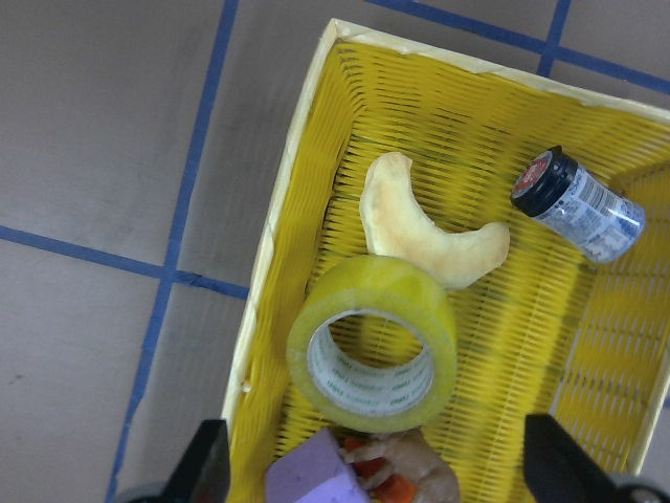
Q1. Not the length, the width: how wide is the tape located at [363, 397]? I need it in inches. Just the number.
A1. 4.2

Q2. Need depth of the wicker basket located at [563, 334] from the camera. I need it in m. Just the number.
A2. 0.384

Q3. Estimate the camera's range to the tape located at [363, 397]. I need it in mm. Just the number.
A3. 341

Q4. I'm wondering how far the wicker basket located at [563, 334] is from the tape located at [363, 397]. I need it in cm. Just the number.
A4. 17.0

